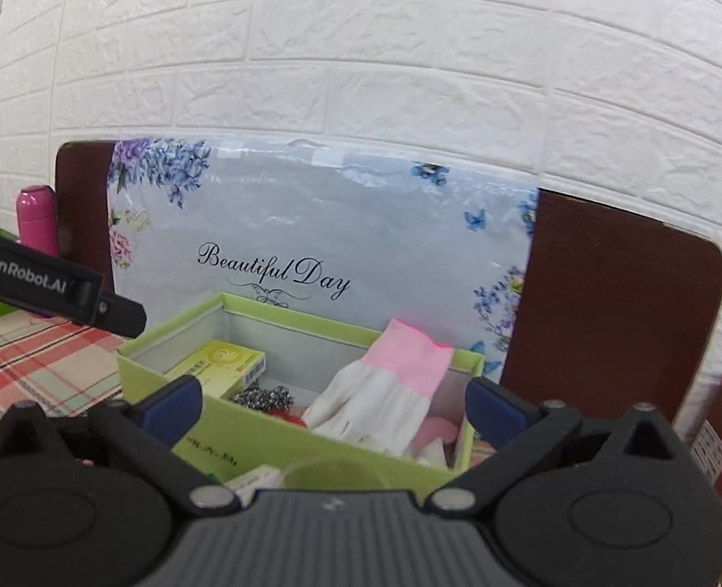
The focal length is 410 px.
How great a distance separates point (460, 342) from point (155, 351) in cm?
27.5

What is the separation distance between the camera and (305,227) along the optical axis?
38.1 centimetres

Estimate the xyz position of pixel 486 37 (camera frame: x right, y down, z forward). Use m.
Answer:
(0.115, -0.223, 0.303)

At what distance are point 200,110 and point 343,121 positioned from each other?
172mm

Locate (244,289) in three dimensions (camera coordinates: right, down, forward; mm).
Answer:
(-122, -4, 422)

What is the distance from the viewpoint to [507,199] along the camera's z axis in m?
0.32

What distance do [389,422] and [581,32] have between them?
375 millimetres

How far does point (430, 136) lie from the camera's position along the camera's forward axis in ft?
1.14

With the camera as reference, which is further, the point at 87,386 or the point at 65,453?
the point at 87,386

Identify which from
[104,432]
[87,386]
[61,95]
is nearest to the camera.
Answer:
[104,432]

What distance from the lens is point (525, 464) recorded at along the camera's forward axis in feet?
0.22

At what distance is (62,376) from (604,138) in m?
0.60

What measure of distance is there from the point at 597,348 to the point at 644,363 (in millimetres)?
56

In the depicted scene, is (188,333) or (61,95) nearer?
(188,333)

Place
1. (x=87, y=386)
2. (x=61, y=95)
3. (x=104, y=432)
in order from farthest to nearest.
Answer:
(x=61, y=95) → (x=87, y=386) → (x=104, y=432)

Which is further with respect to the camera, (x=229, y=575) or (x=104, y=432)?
(x=104, y=432)

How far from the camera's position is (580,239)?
312 mm

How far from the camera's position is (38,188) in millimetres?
438

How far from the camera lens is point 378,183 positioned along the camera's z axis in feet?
1.15

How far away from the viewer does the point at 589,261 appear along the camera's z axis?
315 millimetres

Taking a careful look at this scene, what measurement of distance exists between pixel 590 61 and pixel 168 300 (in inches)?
20.41

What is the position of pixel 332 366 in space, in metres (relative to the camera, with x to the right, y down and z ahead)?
(-0.028, 0.073, 0.407)

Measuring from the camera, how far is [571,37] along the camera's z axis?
278mm
